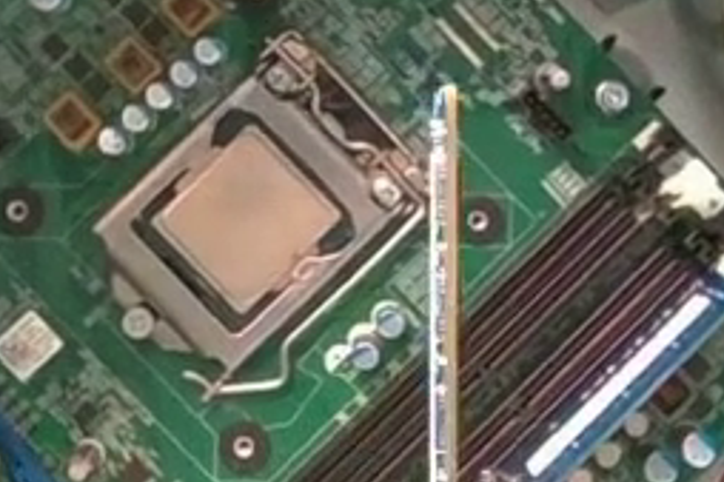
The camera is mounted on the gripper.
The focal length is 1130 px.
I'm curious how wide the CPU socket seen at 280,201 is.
6.6 cm.
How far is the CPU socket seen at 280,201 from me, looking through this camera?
25.8 cm.
